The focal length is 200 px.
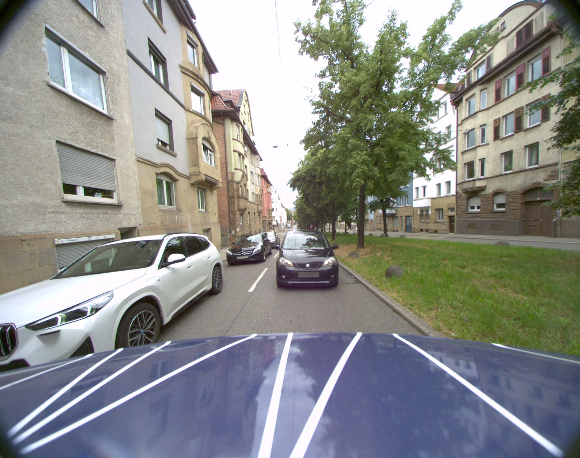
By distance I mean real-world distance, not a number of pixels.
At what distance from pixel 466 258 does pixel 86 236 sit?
42.3ft

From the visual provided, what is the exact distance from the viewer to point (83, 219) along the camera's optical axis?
6.37m

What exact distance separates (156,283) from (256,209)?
31.8 metres

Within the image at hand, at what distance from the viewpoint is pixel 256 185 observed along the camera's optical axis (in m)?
35.0

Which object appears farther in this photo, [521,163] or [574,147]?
[521,163]

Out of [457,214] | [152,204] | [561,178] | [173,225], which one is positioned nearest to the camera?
[561,178]

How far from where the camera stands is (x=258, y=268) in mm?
9001

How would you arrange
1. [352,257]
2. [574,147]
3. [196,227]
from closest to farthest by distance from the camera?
[574,147] → [352,257] → [196,227]

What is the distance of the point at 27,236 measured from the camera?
16.5 feet

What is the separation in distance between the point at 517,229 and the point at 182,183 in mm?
25788

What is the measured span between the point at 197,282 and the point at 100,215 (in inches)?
218

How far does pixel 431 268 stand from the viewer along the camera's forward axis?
5833 mm

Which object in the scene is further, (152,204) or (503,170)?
(503,170)

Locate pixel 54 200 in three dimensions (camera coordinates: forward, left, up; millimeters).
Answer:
(5629, 6539, 847)

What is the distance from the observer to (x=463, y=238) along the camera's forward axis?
63.5 feet

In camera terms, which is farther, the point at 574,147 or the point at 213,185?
the point at 213,185

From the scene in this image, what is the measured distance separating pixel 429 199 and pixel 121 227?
105ft

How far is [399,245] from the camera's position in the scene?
12.2 metres

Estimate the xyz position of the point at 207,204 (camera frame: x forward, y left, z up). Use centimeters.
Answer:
(1566, 645, 204)

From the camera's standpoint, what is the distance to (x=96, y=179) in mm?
6976

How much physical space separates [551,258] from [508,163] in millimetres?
17917

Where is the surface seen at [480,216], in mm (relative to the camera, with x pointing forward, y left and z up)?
(20313, -18855, 1458)

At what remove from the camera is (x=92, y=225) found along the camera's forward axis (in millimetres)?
6642
